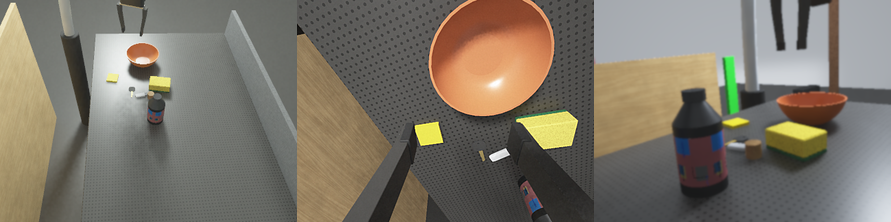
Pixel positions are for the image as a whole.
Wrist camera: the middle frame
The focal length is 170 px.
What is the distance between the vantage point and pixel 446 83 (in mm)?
246

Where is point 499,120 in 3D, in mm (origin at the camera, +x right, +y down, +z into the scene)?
(100, 19, 316)

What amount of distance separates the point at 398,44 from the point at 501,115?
0.211 metres

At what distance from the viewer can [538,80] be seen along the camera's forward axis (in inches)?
8.80

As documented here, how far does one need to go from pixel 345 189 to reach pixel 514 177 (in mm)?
569

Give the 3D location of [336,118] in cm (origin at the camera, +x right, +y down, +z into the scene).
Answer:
(-42.8, 3.1, 66.2)

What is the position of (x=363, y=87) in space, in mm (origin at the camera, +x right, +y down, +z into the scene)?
(-136, -40, 280)

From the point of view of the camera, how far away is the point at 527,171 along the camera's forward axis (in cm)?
10.4

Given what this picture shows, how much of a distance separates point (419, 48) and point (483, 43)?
0.302 feet

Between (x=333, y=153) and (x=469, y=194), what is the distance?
1.622 feet

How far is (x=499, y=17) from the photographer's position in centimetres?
21.3

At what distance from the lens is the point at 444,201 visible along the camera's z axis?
459 mm

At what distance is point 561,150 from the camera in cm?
35.6

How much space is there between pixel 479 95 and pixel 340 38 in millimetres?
220

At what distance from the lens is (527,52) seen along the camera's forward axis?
0.230 metres

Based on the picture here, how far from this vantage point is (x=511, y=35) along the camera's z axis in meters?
0.229

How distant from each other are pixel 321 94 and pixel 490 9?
0.678m

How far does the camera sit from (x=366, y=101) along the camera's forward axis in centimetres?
29.5
